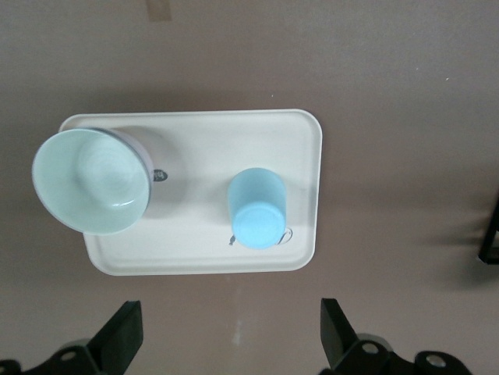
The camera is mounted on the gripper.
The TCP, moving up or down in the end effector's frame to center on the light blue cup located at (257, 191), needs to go 0.048 metres up.
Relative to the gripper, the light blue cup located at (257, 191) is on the right.
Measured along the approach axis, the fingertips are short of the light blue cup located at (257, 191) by 0.166 metres.
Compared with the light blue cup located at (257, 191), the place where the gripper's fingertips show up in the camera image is lower.
